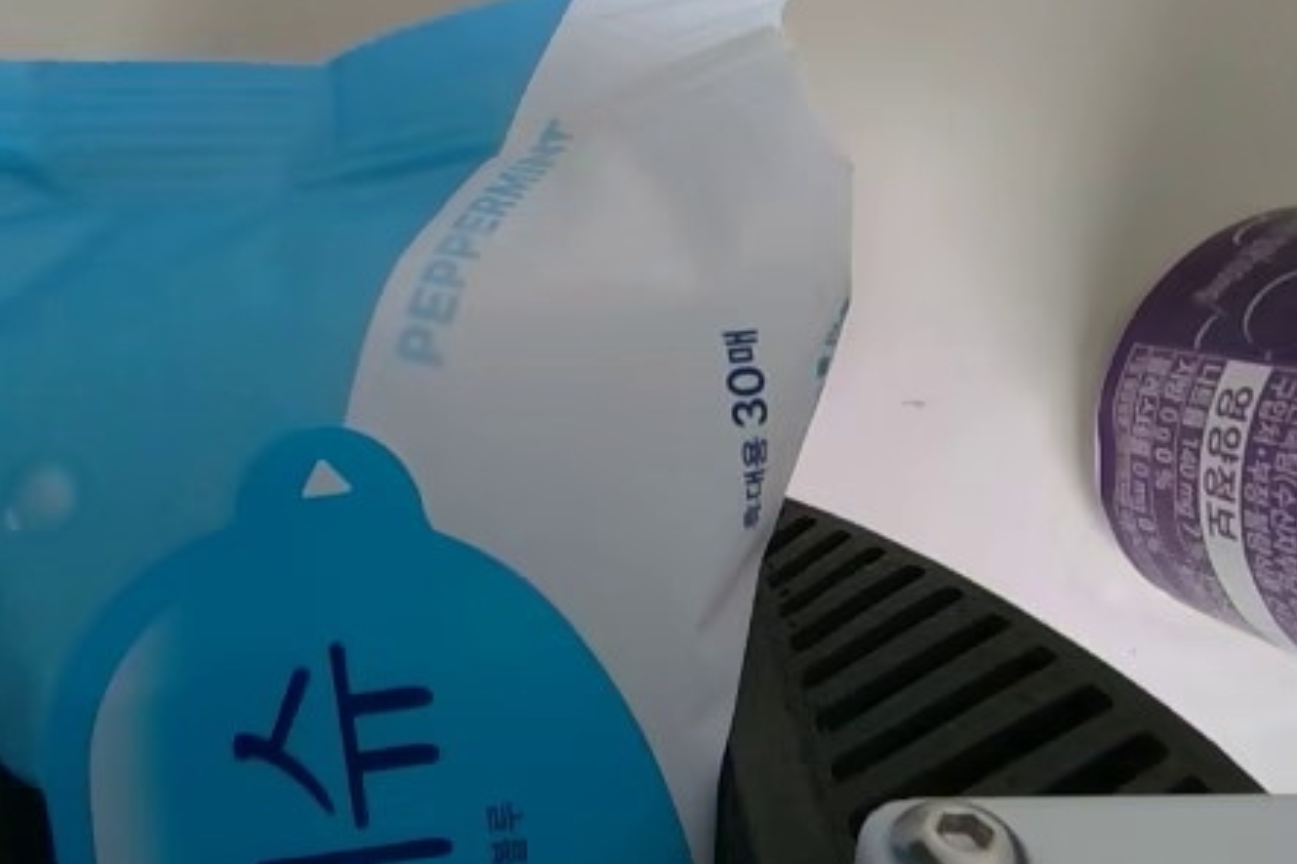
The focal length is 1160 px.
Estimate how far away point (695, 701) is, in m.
0.078
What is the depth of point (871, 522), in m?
0.152
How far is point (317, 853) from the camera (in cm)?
7.5
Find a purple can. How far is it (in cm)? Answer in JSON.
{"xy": [1269, 440], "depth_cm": 12.6}
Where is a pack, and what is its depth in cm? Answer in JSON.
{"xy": [393, 704], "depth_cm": 7.4}
